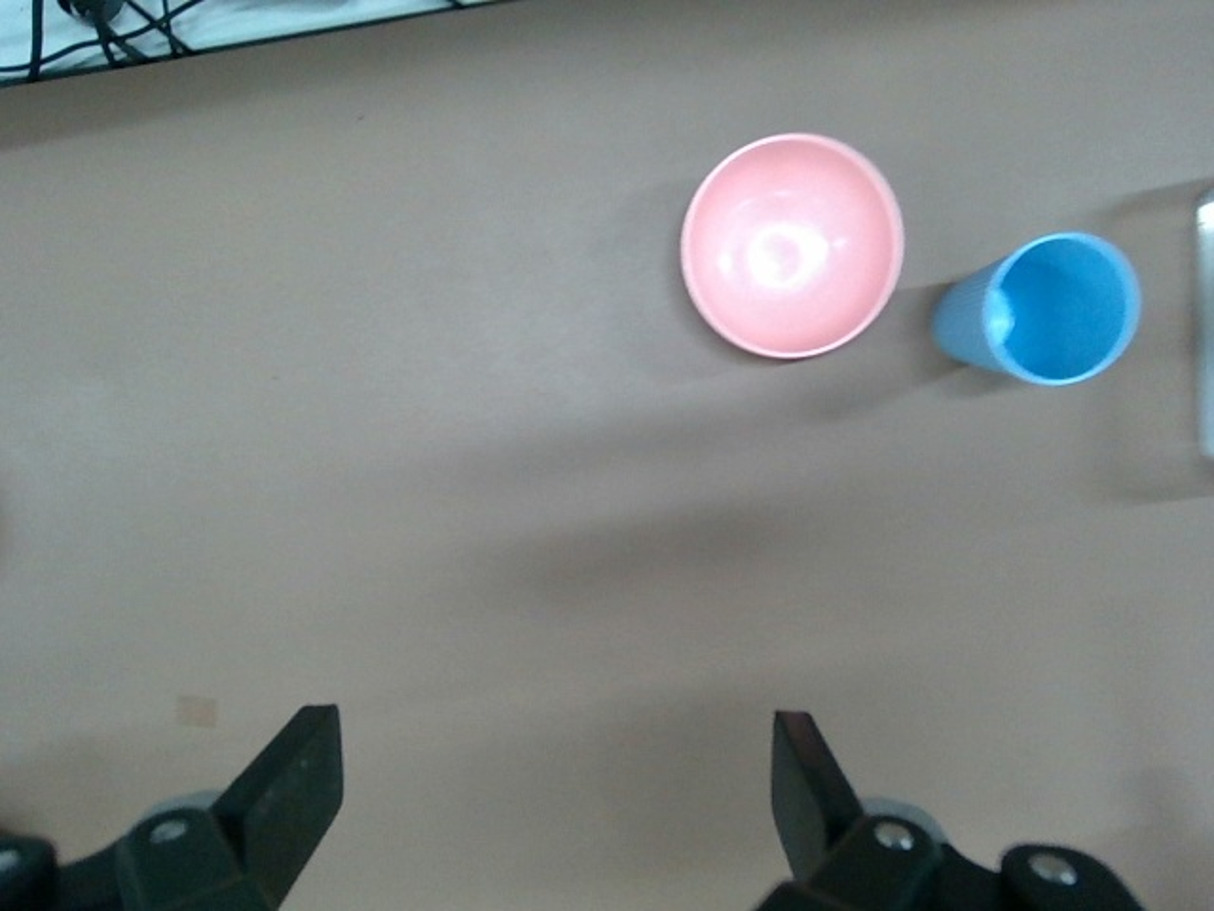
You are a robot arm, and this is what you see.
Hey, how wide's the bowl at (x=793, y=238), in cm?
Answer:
Around 13.7cm across.
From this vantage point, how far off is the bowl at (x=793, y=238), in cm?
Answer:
It's about 49.2cm away.
